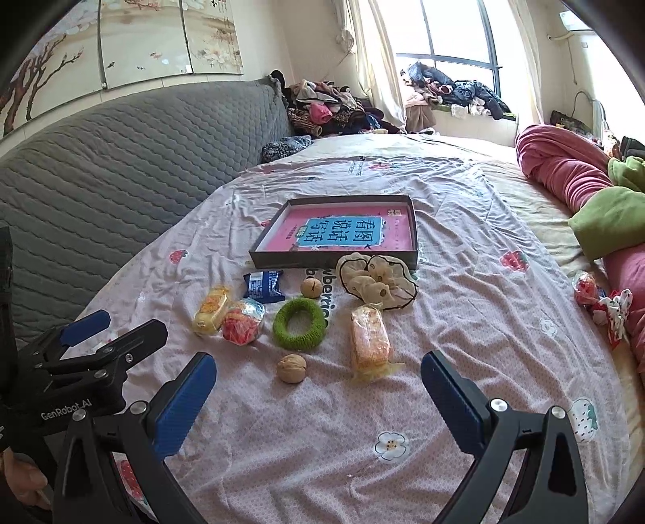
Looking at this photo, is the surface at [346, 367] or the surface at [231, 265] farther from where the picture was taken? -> The surface at [231, 265]
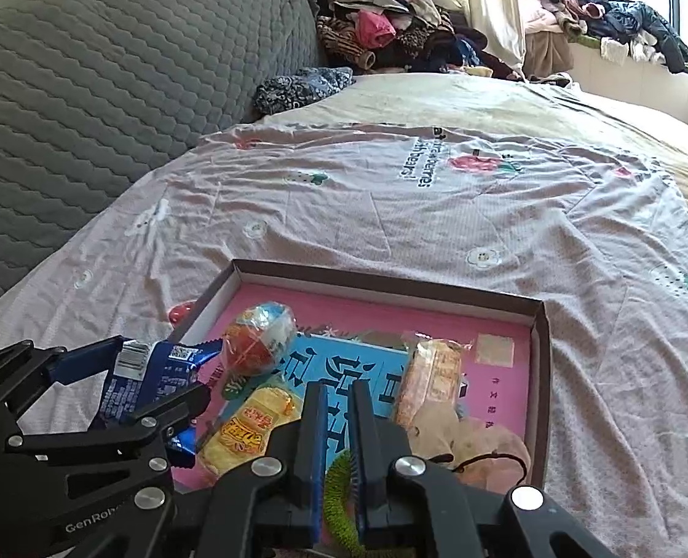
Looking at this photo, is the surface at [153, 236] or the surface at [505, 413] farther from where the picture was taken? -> The surface at [153, 236]
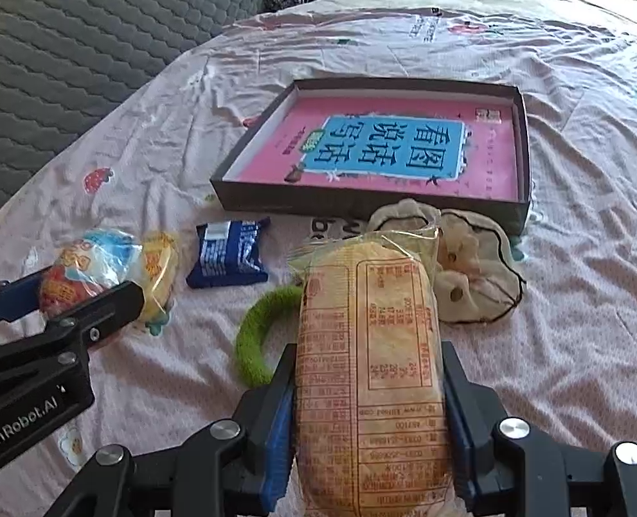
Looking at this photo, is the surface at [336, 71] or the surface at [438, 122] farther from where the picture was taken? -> The surface at [336, 71]
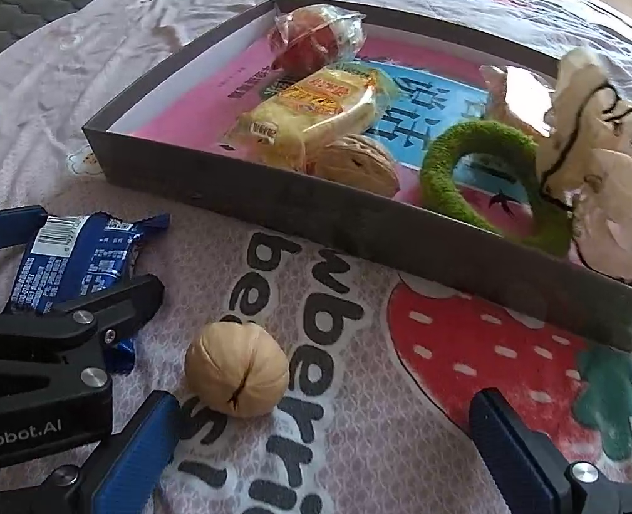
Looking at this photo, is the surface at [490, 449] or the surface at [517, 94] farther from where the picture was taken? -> The surface at [517, 94]
